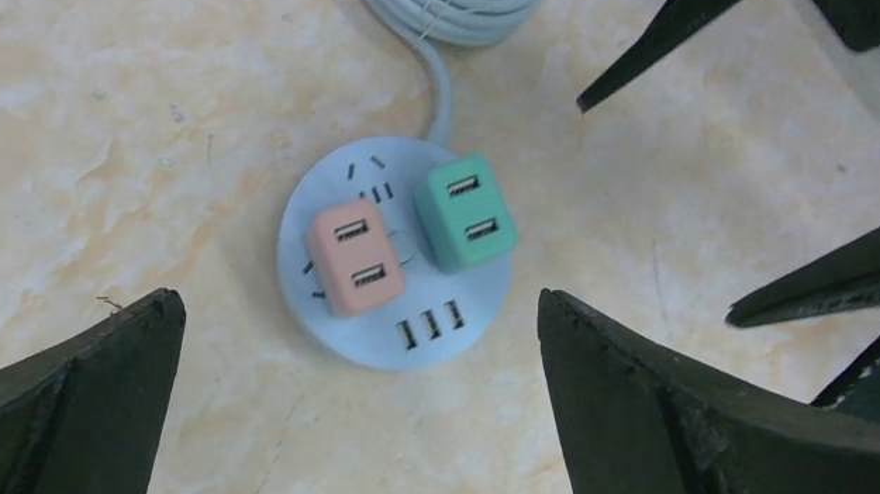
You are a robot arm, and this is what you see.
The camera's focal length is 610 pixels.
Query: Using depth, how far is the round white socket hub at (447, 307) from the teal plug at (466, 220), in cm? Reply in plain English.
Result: My estimate is 6.0 centimetres.
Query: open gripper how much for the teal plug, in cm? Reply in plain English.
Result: Probably around 3.3 centimetres.
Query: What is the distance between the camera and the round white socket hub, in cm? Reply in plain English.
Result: It's roughly 27.6 centimetres from the lens.
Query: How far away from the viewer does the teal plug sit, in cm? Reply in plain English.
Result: 23.1 centimetres, roughly.
